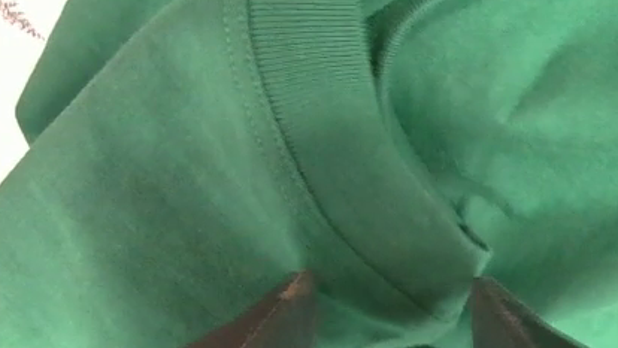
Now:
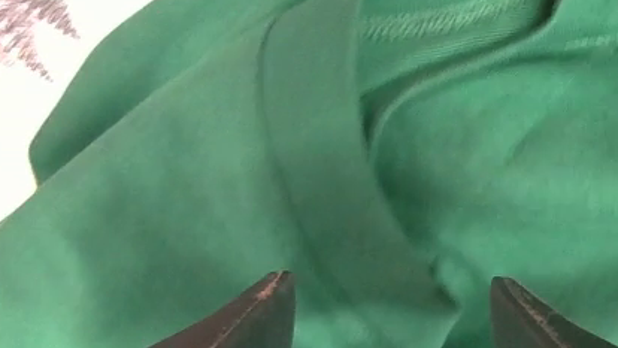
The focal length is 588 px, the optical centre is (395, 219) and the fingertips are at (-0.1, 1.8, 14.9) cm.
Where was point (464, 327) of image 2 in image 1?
[498, 267]
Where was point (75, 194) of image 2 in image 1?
[64, 155]
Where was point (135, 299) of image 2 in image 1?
[137, 263]
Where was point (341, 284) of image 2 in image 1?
[356, 241]
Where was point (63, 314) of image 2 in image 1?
[65, 285]
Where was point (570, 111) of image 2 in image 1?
[604, 20]
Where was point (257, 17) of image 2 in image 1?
out of view
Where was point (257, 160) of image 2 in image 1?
[253, 101]
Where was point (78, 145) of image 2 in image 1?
[66, 97]
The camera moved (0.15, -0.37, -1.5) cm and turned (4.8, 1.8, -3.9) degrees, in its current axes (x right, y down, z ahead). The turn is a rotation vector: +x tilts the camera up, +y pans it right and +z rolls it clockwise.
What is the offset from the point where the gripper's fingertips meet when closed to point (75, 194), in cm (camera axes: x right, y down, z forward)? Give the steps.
In image 1: (64, 155)
Lens distortion: small
Corrected for the turn = (64, 155) rotated by (-4.8, -1.8, 3.9) degrees = (45, 181)
Parallax in x = 45 - 75 = -30 px
Pixels from centre = 45 - 395 = -350 px
Depth = (focal length * move right - pixels from centre * move ahead) / parallax = (588 * 0.15 - (-350) * (-1.5)) / (-30) = (88.2 - 525) / (-30) = -436.8 / (-30) = 14.6 cm
Right of the camera = (x - centre x) * depth / focal length = (75 - 395) * 14.6 / 588 = -7.9 cm
Down from the camera = (y - centre y) * depth / focal length = (194 - 219) * 14.6 / 588 = -0.6 cm
Offset = (right, down, depth) - fingertips = (-7.9, -0.6, 14.6) - (-0.1, 1.8, 14.9) = (-7.8, -2.4, -0.3) cm
Between the fingers? no
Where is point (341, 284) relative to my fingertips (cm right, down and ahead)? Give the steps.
In image 1: (356, 241)
Lens distortion: small
Corrected for the turn = (356, 241) rotated by (-4.8, -1.8, 3.9) degrees = (334, 287)
Parallax in x = 334 - 341 = -7 px, too small to triangulate
Depth: about 16.2 cm
Right of the camera = (x - centre x) * depth / focal length = (341 - 395) * 16.2 / 588 = -1.5 cm
Down from the camera = (y - centre y) * depth / focal length = (284 - 219) * 16.2 / 588 = 1.8 cm
Offset = (right, down, depth) - fingertips = (-1.5, 1.8, 16.2) - (-0.1, 1.8, 14.9) = (-1.4, 0.0, 1.3) cm
Between the fingers? maybe
